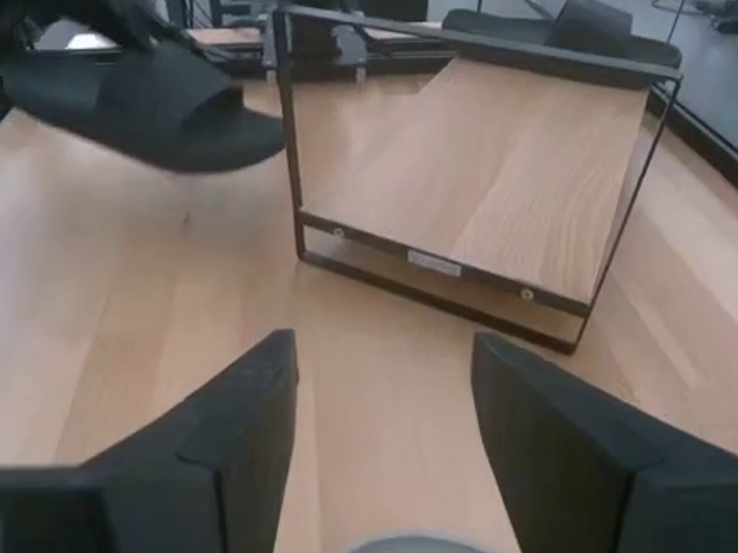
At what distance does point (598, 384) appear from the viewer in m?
0.339

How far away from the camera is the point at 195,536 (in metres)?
0.050

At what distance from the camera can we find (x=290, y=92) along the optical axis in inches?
13.09

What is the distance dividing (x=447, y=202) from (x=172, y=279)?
20.4cm

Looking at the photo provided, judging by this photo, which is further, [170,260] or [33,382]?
[170,260]

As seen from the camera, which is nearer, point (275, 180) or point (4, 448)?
point (4, 448)

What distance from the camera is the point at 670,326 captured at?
1.233ft

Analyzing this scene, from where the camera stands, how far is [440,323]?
37.3cm

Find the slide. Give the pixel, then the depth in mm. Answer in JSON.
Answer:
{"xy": [145, 106], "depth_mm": 380}

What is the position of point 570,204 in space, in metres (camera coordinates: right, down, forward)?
(0.126, -0.045, 0.353)

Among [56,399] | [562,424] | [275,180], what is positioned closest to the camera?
[562,424]

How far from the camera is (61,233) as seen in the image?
0.433m

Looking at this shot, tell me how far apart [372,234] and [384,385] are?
0.099 m

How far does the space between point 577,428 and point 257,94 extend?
0.627m

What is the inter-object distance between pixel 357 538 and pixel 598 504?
22.2cm

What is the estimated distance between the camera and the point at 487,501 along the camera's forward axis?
281 mm

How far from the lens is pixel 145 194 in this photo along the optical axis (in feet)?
1.566

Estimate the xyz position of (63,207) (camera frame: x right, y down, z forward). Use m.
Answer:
(-0.265, -0.060, 0.459)
